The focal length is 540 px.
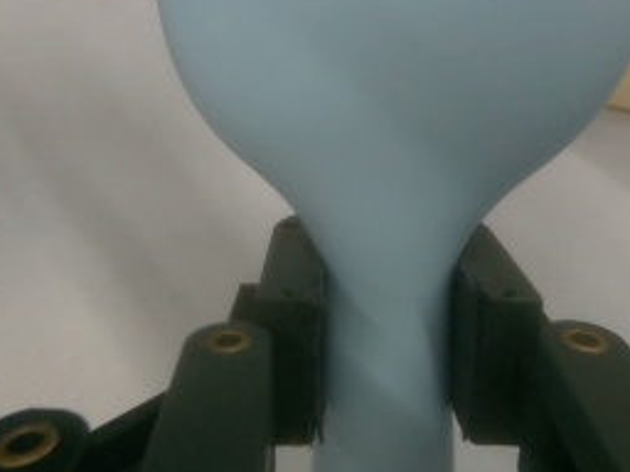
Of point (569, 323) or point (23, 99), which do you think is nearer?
point (569, 323)

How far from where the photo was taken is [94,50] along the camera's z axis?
0.890ft

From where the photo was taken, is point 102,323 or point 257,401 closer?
point 257,401

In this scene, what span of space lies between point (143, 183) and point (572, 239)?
17.4 cm

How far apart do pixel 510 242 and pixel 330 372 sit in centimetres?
14.0

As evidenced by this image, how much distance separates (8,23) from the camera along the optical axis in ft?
0.934

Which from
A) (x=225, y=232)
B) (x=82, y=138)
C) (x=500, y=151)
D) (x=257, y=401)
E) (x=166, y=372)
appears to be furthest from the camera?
(x=82, y=138)

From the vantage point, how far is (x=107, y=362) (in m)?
0.185

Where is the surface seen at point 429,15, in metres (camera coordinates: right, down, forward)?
(0.015, -0.029, 0.069)

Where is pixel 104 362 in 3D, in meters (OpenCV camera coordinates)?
(-0.072, 0.043, 0.186)

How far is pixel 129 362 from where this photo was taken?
18.5cm

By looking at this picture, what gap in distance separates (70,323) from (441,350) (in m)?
0.152

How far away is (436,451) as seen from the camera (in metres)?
0.087

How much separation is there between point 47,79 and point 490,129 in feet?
0.813

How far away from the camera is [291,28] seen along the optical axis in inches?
2.75

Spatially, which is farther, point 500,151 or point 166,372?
point 166,372

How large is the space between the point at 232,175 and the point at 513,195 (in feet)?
0.382

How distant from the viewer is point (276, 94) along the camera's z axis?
75mm

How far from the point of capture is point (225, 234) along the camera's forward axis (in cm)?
21.1

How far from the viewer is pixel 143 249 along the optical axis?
0.209 meters

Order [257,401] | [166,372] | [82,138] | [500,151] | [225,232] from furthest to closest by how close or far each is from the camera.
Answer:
[82,138] → [225,232] → [166,372] → [500,151] → [257,401]

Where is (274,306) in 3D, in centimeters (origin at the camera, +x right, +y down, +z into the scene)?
(-0.6, 1.0, 7.4)

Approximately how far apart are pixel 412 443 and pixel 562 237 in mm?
148
